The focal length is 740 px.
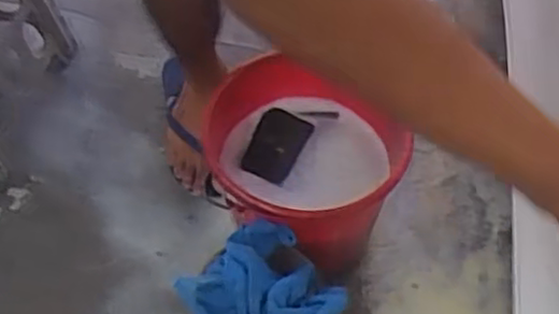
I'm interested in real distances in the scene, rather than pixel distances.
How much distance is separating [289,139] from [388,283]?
269mm

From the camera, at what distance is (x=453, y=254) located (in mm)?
1154

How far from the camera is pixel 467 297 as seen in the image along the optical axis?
1105 mm

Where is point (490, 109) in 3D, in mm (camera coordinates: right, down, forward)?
(134, -30, 466)

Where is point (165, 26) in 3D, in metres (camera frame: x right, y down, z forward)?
(-0.157, -0.180, 1.060)

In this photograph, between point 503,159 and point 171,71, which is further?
point 171,71

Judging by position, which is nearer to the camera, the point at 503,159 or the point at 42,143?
the point at 503,159

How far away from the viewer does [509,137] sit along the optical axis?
460 millimetres

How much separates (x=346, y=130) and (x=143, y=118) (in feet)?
1.430

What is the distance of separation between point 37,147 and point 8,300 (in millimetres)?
239

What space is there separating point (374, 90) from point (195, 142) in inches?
29.20

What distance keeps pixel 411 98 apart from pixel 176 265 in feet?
2.450

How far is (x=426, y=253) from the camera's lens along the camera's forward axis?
1149 millimetres

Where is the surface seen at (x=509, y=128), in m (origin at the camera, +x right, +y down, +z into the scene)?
(0.144, -0.018, 0.461)

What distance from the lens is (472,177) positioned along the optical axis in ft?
3.993

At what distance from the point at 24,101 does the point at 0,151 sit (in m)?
0.131

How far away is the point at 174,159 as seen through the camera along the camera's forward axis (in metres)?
1.194

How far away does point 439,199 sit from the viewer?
1.240 metres

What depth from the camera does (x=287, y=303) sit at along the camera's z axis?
2.819 feet

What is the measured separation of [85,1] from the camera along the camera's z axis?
1.425 meters
